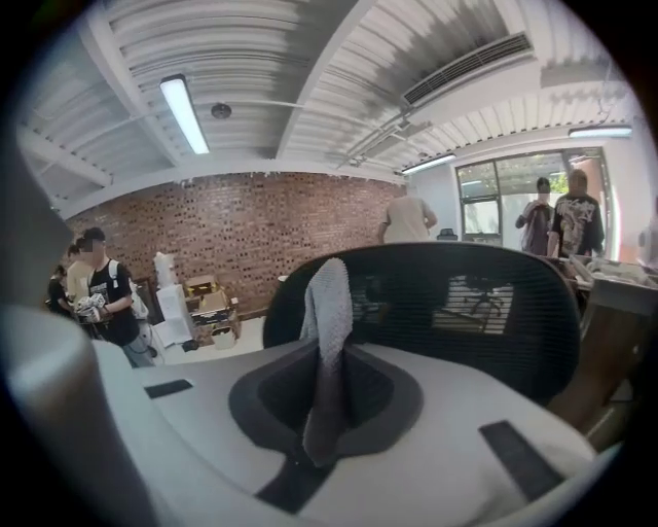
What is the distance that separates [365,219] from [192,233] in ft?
9.10

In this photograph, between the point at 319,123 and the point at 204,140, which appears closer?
the point at 204,140

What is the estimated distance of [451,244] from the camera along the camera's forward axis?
114 mm

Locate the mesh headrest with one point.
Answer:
(463, 310)

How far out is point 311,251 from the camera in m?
2.45

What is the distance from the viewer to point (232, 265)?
2.02 m

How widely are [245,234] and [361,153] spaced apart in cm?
230.0

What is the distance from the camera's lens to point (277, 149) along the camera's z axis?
6.738 ft

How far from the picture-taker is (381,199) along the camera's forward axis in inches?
113.30

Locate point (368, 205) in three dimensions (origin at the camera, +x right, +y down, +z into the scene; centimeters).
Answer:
(71.0, -104.8, 275.6)

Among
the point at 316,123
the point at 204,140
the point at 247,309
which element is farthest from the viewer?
the point at 247,309

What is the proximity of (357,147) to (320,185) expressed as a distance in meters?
0.87

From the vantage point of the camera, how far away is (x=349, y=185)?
257.4 centimetres

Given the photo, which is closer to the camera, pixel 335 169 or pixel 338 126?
pixel 338 126

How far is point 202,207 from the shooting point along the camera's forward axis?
175.7 centimetres

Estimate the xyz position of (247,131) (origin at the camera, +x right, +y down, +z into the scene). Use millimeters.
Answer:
(-1079, -1697, 1532)

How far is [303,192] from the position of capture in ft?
7.60

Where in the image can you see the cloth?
(329, 310)

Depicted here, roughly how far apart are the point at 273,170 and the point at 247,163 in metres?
0.42
